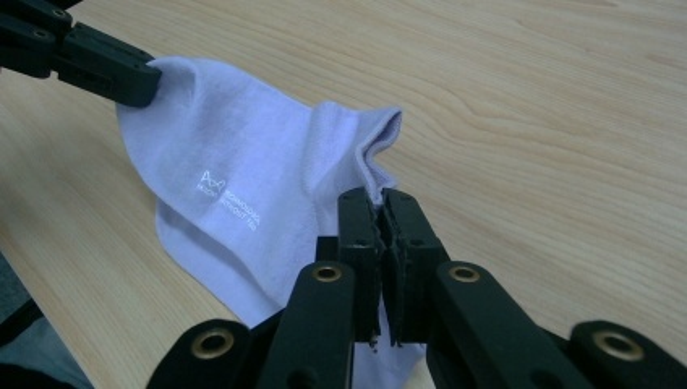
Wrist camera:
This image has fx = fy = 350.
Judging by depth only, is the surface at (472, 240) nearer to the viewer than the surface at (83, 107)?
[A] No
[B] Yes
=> B
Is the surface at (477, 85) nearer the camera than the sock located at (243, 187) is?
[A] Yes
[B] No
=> B
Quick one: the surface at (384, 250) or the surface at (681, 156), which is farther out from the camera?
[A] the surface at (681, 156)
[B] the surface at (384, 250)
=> A
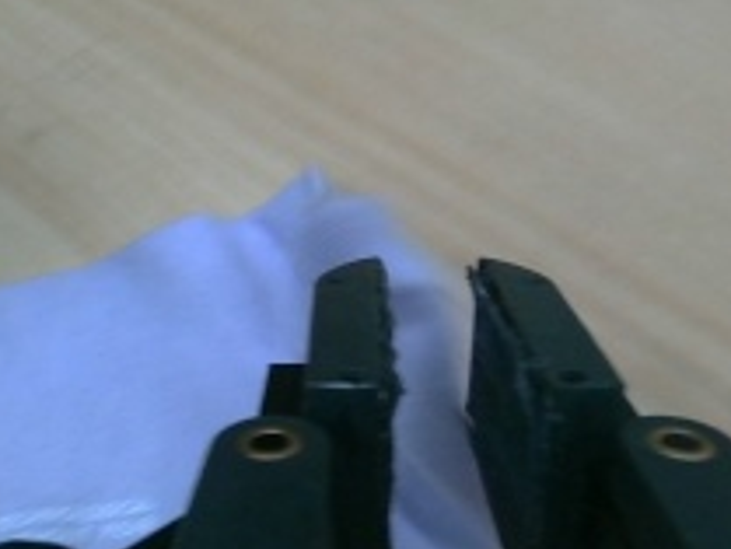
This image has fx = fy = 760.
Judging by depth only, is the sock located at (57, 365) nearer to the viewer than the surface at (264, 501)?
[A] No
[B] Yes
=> A
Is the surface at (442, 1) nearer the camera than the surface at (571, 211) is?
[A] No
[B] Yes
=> A
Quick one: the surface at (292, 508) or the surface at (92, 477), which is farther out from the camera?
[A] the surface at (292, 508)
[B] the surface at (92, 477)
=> B
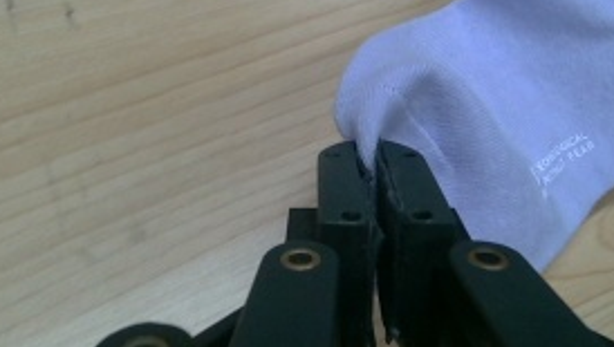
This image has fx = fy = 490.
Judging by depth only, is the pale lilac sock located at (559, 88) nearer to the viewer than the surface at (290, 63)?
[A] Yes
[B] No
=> A
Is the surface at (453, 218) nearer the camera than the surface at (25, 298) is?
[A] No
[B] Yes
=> B
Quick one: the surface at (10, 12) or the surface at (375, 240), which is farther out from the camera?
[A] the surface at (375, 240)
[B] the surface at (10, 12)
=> B
